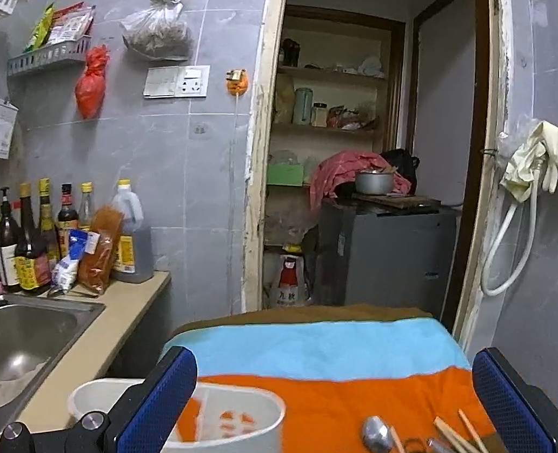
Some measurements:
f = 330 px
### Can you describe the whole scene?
This is a kitchen with grey tiled walls, a metal sink and a counter with bottles on the left. In front is a surface with a blue and orange covering, holding a white container and some utensils. Behind it, a doorway with a worn frame leads to shelves and a dark grey appliance with a pot on top.

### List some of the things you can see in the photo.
Bottles, a sink, a white container, utensils, shelves, a pot, a red bag, a wall socket and a hose

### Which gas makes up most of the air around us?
Nitrogen

### Range to the holder @ column 227, row 452?
20.5 cm

### What's the spatial distance between the surface at column 211, row 345 and the surface at column 272, row 158?
175.5 cm

### I'm wondering how far the holder @ column 227, row 452 is from the surface at column 120, row 171.
80.2 cm

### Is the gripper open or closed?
It looks open.

### Is the surface at column 211, row 345 nearer than 90 cm to the camera or not? Reply YES or NO.
YES

